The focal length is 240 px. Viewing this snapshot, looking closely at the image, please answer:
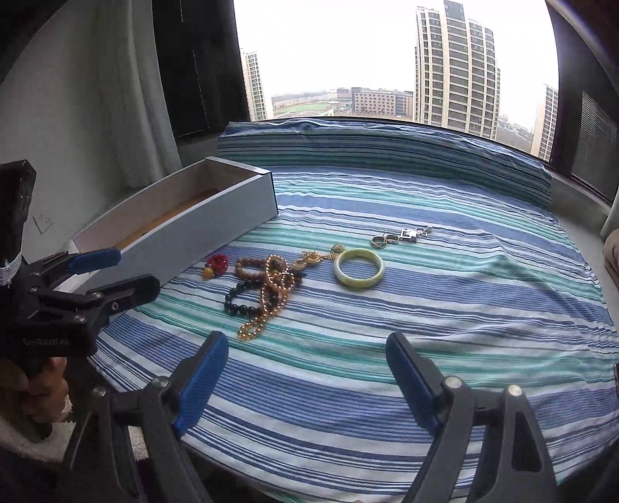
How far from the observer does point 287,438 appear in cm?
19.5

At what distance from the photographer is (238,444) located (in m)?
0.189

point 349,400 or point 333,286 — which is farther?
point 333,286

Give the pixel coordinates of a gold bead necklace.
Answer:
[271, 294]

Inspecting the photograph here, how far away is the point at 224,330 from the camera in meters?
0.299

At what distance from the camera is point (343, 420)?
20.5 centimetres

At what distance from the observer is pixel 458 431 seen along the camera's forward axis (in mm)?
47

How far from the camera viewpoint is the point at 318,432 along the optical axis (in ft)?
0.649

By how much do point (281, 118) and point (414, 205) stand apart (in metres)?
0.643

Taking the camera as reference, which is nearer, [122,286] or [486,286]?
[122,286]

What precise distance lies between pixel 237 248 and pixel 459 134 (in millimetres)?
781

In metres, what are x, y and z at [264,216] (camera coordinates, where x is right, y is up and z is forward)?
(-0.087, 0.104, 0.470)

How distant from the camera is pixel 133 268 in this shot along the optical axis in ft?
1.026

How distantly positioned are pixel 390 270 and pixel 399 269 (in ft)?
0.056

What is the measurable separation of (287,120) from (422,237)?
0.627 m

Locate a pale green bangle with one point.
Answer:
[359,268]

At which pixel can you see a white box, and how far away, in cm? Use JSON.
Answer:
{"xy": [201, 228], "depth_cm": 38.1}

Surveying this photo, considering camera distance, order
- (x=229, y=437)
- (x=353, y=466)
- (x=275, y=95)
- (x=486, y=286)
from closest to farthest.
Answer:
(x=353, y=466) → (x=229, y=437) → (x=486, y=286) → (x=275, y=95)

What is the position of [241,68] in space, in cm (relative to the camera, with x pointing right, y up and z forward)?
(-25.4, 77.5, 65.6)

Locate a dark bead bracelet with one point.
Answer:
[242,300]

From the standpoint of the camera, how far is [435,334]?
0.869 ft
